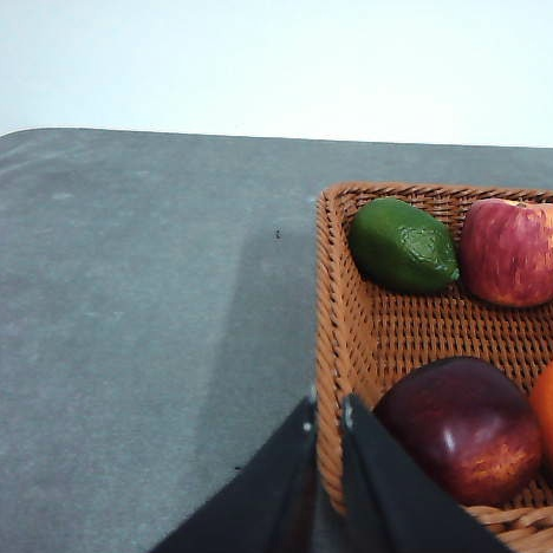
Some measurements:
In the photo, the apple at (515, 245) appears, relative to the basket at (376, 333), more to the right.
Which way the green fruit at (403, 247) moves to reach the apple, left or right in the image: right.
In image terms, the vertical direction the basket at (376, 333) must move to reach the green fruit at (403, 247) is up.
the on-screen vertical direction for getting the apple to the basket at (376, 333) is down
